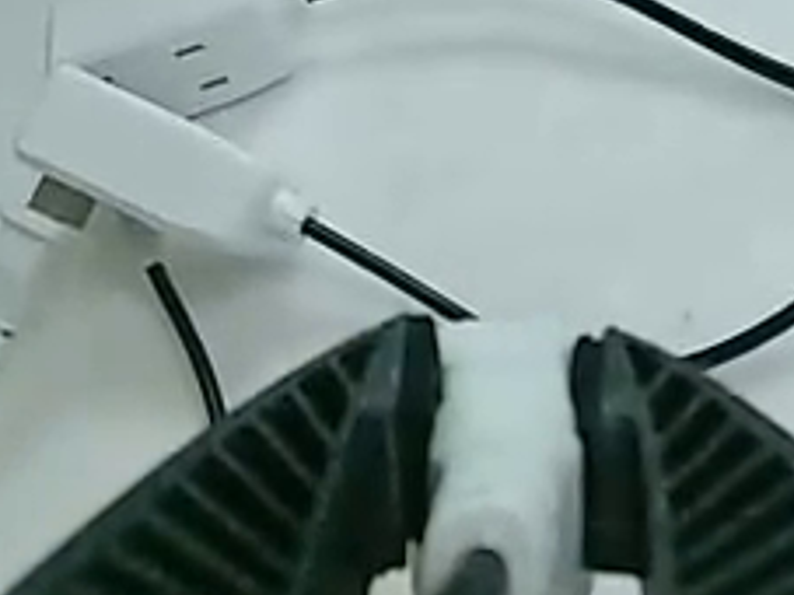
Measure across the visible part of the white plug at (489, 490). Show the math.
Physical size ≈ 1.2 cm
Edges: (432, 492), (583, 487)
Size in pixels = √((583 − 432)² + (492 − 487)²) = 151 px
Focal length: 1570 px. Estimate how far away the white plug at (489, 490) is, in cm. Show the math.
Depth = focal length × physical size / size in pixels = 1570 × 1.2 / 151 = 12.5 cm
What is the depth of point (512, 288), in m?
0.303
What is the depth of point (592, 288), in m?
0.298
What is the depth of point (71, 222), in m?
0.308
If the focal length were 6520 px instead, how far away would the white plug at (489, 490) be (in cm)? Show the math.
Depth = focal length × physical size / size in pixels = 6520 × 1.2 / 151 = 51.8 cm
